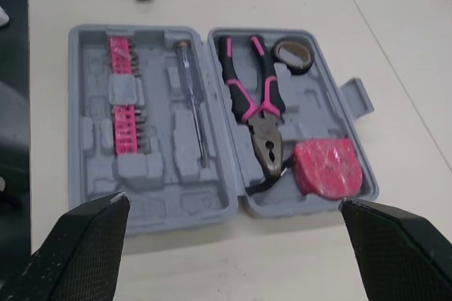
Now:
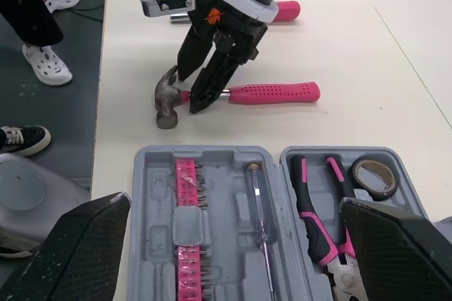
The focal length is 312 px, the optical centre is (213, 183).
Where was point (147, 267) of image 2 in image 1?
[86, 121]
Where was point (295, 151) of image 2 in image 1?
[222, 32]
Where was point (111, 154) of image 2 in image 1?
[48, 40]
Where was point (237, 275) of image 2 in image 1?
[170, 130]
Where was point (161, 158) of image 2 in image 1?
[96, 40]
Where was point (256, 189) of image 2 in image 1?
[186, 62]
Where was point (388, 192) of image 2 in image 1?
[304, 66]
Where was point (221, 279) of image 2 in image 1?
[156, 135]
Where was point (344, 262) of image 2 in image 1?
[262, 116]
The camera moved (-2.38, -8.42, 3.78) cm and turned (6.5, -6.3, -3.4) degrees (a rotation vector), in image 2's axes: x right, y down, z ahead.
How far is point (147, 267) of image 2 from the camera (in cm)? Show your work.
Match in image 1: (86, 121)
Lens distortion: small
With the camera's turn undone = (86, 121) rotated by (-6.5, 6.3, 3.4) degrees = (129, 153)
Disparity in y = 153 − 267 = -114 px
Pixels from centre = 153 − 183 = -30 px
Depth = (focal length × move down − pixels from centre × move ahead) ÷ disparity = (312 × (-8.42) − (-30) × 3.78) ÷ (-114) = (-2627.04 − (-113.4)) ÷ (-114) = -2513.64 ÷ (-114) = 22.0 cm
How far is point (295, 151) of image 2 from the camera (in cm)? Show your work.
Match in image 1: (222, 32)
Lens distortion: small
With the camera's turn undone = (222, 32) rotated by (-6.5, 6.3, 3.4) degrees = (263, 74)
Disparity in y = 74 − 151 = -77 px
Pixels from centre = 74 − 183 = -109 px
Depth = (focal length × move down − pixels from centre × move ahead) ÷ disparity = (312 × (-8.42) − (-109) × 3.78) ÷ (-77) = (-2627.04 − (-412.02)) ÷ (-77) = -2215.02 ÷ (-77) = 28.8 cm
